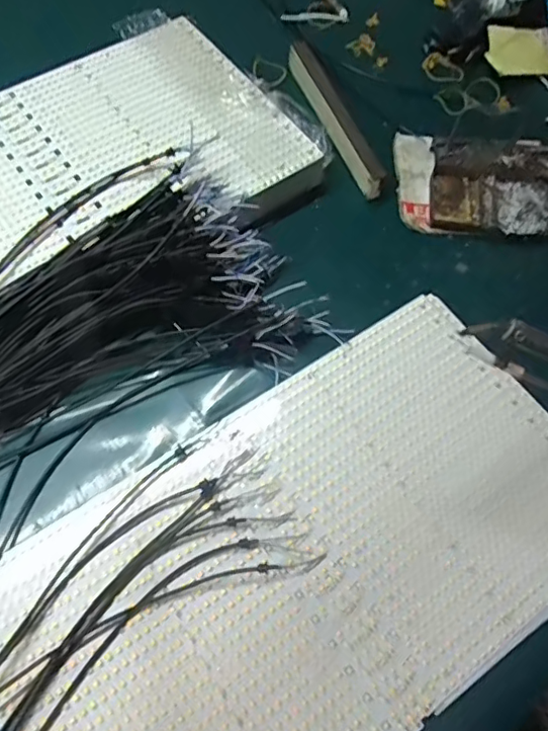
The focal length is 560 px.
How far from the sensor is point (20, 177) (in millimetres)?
479

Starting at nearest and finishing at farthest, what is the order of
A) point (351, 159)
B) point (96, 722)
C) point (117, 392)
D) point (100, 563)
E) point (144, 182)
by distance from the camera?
point (96, 722) → point (100, 563) → point (117, 392) → point (144, 182) → point (351, 159)

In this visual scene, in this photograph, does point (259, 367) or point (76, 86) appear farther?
point (76, 86)

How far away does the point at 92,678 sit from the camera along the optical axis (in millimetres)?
346

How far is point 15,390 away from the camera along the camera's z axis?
412 mm

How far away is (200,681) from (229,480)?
0.418 feet

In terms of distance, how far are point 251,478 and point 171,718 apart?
0.507ft

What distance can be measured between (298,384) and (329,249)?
14.3cm

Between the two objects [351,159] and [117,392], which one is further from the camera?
[351,159]

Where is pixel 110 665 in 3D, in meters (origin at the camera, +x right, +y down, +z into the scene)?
(-0.102, 0.187, 0.350)

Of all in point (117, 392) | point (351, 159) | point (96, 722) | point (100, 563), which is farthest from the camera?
point (351, 159)

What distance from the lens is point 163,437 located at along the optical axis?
16.73 inches

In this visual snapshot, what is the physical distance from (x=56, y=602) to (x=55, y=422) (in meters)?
0.128

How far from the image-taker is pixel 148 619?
1.191ft

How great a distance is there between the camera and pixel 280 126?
1.704 feet

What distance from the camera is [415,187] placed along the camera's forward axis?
0.545 metres

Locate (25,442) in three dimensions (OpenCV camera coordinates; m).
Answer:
(-0.184, 0.057, 0.417)

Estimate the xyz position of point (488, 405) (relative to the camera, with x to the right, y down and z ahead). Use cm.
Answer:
(16.9, 3.1, 44.2)

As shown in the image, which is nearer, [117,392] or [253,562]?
[253,562]

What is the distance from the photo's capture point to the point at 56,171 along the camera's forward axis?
48.4 cm

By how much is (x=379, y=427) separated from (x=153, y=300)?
201mm

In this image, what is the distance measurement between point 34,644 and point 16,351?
200mm

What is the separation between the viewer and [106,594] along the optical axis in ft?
1.207
